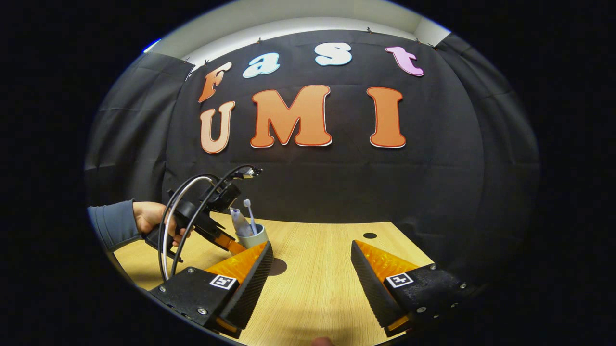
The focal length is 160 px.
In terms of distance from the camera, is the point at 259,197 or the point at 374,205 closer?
the point at 374,205

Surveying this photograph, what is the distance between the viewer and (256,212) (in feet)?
2.269

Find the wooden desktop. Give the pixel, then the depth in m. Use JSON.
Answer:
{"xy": [317, 289], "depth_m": 0.240}

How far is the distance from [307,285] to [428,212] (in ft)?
2.078

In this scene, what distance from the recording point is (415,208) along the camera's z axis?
55.9 centimetres

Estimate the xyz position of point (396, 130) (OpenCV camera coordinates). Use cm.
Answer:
(34.6, -20.9, 51.9)

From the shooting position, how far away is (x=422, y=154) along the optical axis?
513 millimetres

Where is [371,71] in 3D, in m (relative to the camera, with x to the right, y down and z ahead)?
(0.277, -0.537, 0.490)

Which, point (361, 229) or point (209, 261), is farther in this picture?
point (361, 229)

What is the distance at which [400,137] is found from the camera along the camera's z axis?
0.521 metres

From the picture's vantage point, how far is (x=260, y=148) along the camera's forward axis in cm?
63.5

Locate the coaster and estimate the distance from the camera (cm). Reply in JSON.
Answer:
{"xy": [277, 265], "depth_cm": 32.4}

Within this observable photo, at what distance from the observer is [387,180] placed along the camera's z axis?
22.30 inches

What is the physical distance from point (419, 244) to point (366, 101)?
811 mm

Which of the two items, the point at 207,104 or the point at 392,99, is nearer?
the point at 392,99

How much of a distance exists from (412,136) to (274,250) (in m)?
0.695

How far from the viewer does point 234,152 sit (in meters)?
0.665

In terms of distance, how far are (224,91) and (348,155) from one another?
30.18 inches

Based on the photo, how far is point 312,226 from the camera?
602mm
